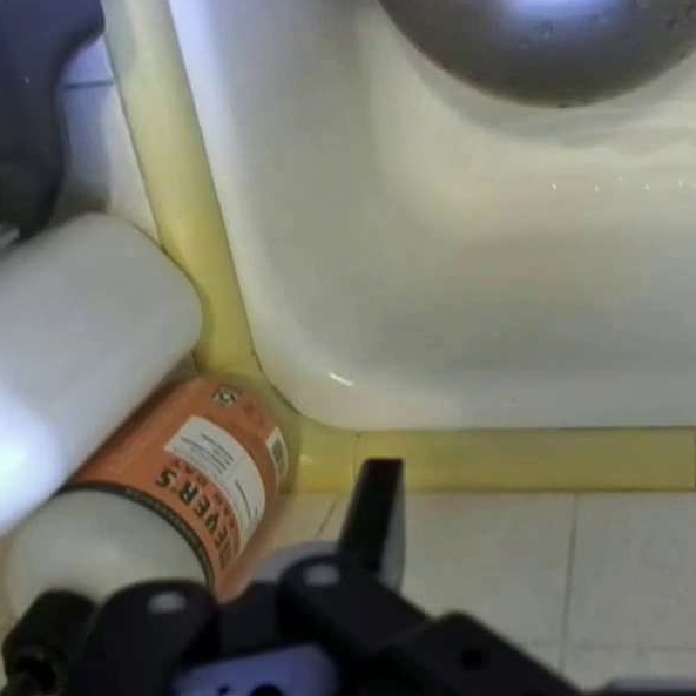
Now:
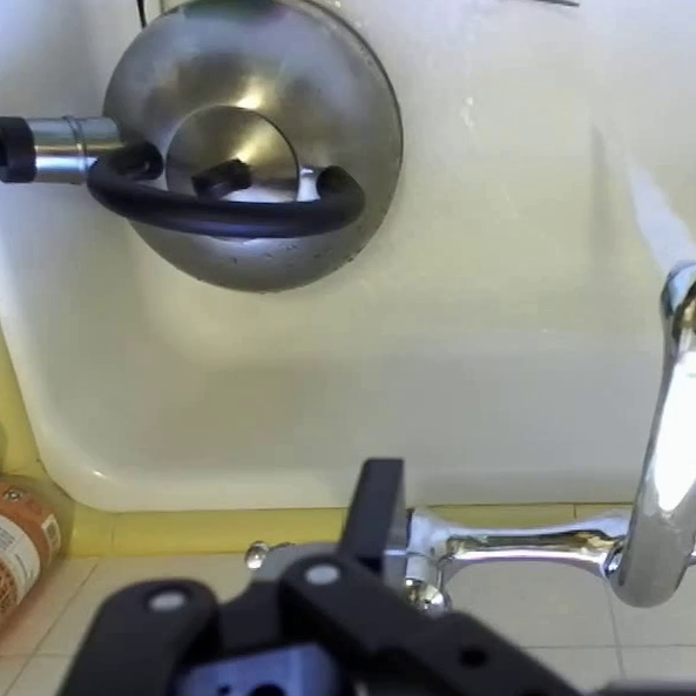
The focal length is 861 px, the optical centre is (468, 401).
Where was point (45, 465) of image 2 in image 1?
[261, 360]
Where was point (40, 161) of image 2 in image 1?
out of view
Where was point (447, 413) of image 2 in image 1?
out of view
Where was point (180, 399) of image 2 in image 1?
[426, 280]
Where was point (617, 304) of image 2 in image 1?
out of view
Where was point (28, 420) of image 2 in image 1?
[240, 292]
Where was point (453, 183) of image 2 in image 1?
out of view
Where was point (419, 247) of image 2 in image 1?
out of view
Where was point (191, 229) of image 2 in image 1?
out of view
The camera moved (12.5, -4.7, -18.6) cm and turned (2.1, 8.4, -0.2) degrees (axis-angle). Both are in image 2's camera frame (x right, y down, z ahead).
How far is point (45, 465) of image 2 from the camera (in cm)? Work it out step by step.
Same point in image 1: (261, 360)
Lens distortion: small
With the camera's turn undone = (261, 360) rotated by (-2.1, -8.4, 0.2) degrees = (122, 389)
Shift in x = 122 - 45 = 77 px
Pixels from centre = 122 - 468 = -346 px
Depth = (focal length * move right - pixels from centre * move ahead) / shift = (861 * 12.5 - (-346) * (-18.6)) / 77 = (10762.5 - 6435.6) / 77 = 4326.9 / 77 = 56.2 cm
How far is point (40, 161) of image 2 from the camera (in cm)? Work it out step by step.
Same point in image 1: out of view, so can't triangulate
Estimated depth: about 47.7 cm
